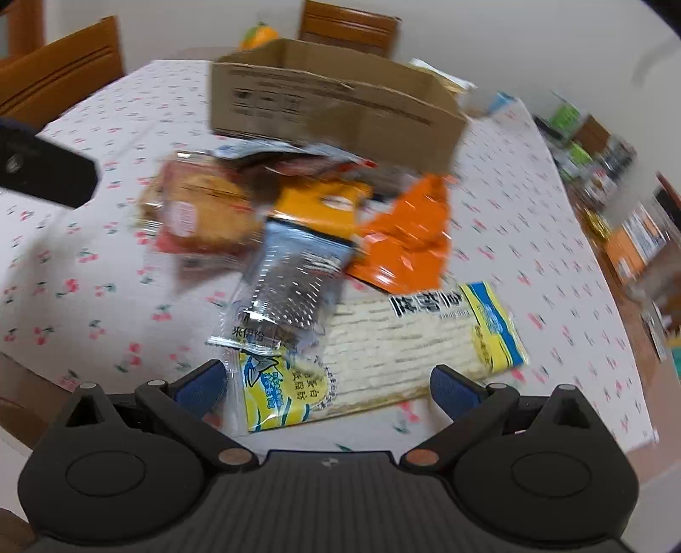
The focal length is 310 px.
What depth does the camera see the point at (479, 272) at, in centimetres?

23.4

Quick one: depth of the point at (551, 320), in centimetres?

22.1

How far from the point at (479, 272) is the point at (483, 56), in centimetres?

132.3

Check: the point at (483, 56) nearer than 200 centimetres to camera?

yes

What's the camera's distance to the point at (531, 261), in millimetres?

263

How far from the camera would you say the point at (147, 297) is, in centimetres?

16.6

